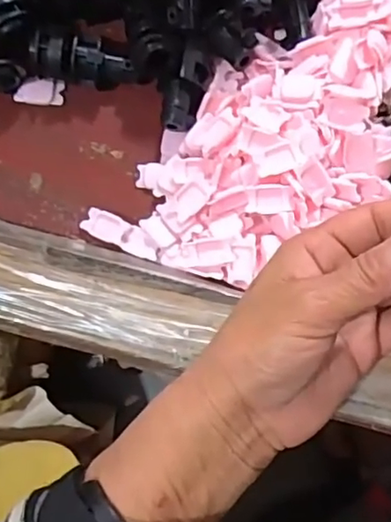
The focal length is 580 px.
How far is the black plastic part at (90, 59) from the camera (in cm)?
29.1
